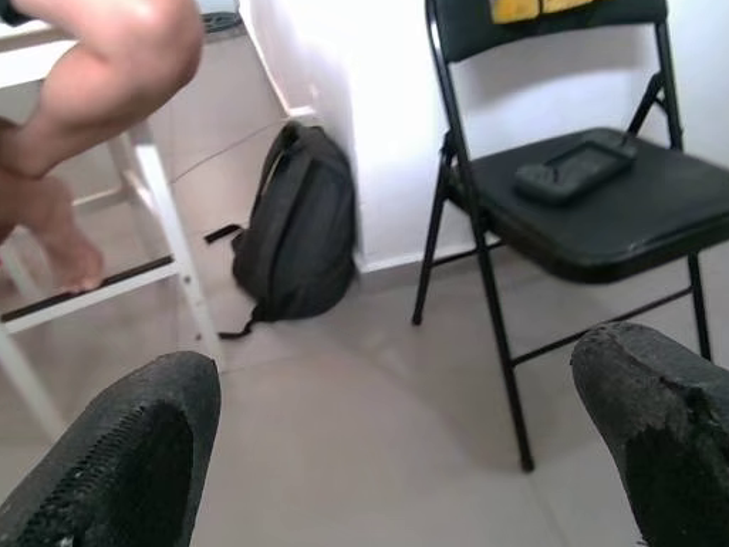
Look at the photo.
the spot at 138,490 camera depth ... 6.9 centimeters.
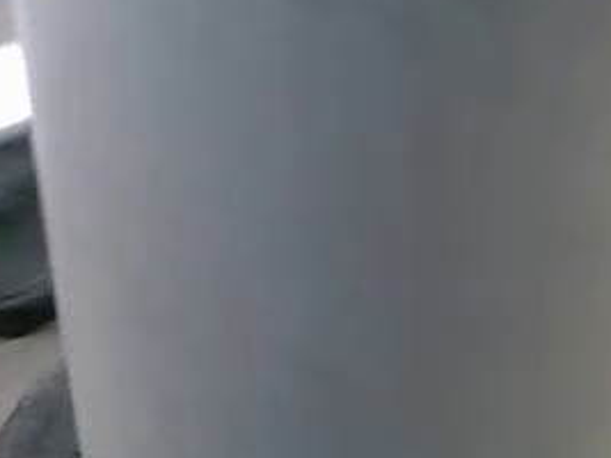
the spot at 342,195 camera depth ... 5.0 centimeters.
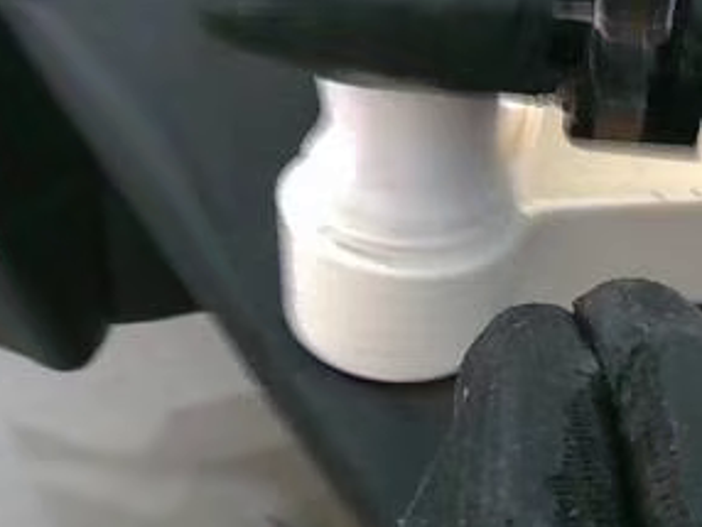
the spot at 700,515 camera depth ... 5.9 centimeters.
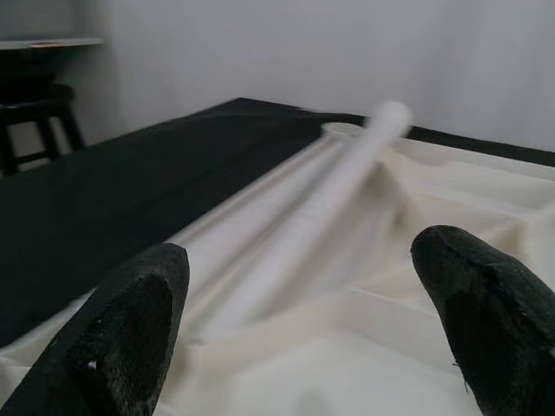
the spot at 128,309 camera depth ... 6.8 centimeters.
